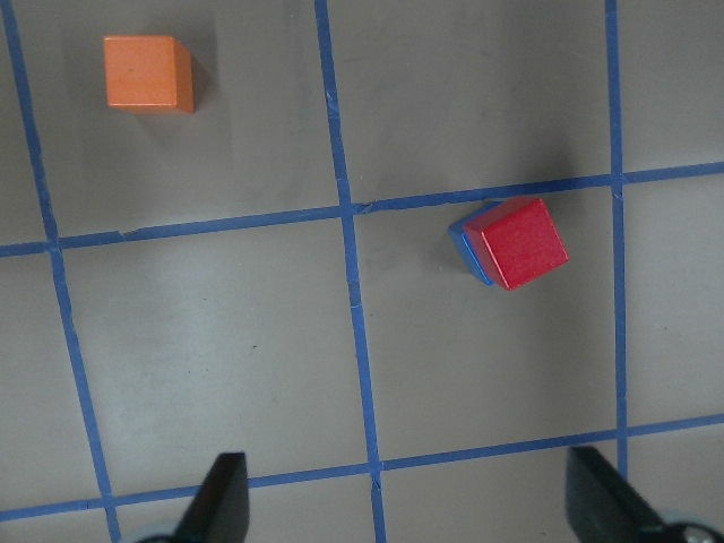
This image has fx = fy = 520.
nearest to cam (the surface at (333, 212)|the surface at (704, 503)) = The surface at (333, 212).
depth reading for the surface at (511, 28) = 43.1cm.
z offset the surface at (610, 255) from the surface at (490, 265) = 9.0cm.
